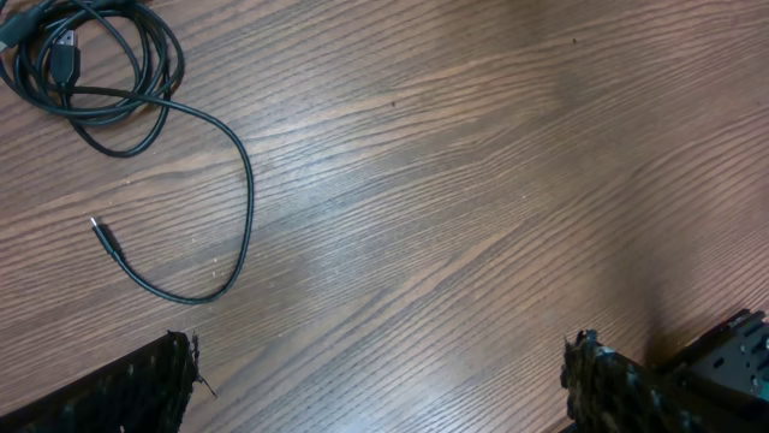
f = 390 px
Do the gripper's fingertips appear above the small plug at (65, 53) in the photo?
no
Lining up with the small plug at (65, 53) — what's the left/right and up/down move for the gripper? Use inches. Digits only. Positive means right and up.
(-9.3, 2.2)
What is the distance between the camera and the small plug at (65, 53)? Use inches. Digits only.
11.2
